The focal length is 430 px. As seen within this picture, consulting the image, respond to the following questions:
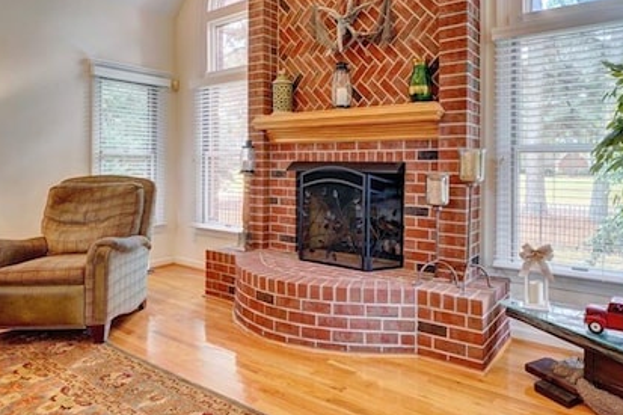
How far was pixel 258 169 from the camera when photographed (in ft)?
12.7

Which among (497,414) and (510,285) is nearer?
(497,414)

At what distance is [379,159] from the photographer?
3.20 metres

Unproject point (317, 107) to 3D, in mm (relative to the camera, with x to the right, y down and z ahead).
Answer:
(59, -848, 3568)

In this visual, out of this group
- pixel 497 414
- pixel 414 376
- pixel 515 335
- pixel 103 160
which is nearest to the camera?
pixel 497 414

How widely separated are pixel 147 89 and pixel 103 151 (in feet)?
2.76

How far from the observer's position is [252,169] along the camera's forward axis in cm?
381

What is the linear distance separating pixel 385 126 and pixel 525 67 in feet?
3.36

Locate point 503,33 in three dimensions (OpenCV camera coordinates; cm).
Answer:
(129, -117, 270)

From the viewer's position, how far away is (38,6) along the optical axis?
4054 millimetres

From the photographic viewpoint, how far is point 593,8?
238 cm

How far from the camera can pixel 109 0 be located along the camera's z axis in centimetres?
449

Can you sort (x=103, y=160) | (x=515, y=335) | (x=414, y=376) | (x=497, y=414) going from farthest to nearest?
1. (x=103, y=160)
2. (x=515, y=335)
3. (x=414, y=376)
4. (x=497, y=414)

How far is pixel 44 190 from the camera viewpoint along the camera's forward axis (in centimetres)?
429

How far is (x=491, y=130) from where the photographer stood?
112 inches

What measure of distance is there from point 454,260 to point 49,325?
2.68 meters

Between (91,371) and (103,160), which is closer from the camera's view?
(91,371)

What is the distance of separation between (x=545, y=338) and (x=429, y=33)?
2.21 metres

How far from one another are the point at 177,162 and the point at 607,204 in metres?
4.34

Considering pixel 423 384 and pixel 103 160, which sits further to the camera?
pixel 103 160

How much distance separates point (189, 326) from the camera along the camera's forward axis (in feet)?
10.9

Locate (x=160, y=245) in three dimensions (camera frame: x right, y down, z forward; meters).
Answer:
(-1.70, 0.40, 5.15)

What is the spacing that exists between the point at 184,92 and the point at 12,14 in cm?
168
